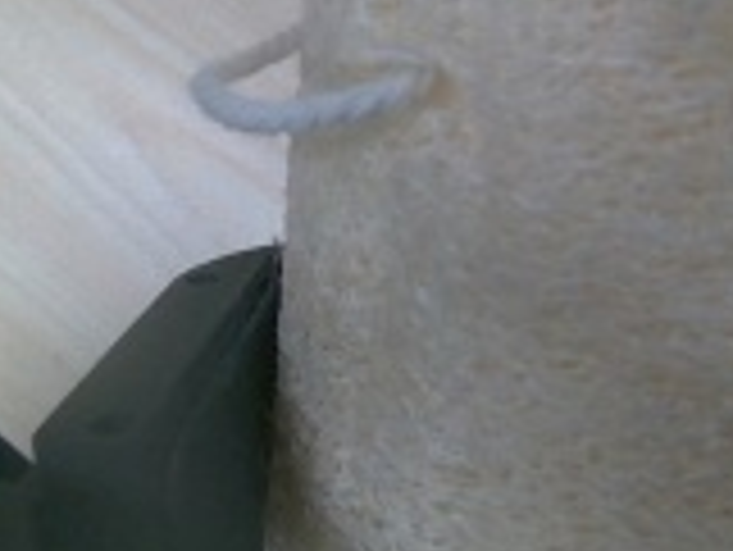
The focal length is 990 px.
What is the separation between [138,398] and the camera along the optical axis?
7.6 centimetres

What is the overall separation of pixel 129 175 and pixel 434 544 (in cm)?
11.8

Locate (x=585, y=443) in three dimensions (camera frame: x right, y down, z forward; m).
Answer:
(0.015, 0.012, 0.067)

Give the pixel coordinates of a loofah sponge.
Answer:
[639,366]

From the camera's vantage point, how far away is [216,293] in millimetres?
93

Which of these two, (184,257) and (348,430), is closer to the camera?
(348,430)

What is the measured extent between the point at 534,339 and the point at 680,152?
16 mm

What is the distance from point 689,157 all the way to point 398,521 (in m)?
0.034

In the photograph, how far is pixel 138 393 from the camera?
0.253 ft

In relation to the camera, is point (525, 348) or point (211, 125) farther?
point (211, 125)

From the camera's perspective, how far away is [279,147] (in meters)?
0.162

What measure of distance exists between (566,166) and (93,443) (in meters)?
0.037

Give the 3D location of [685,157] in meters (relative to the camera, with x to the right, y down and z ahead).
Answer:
(0.021, -0.008, 0.062)

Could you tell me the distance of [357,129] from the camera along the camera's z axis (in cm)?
7.1

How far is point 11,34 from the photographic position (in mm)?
176

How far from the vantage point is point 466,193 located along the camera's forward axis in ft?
0.220

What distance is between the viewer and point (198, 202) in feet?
0.563
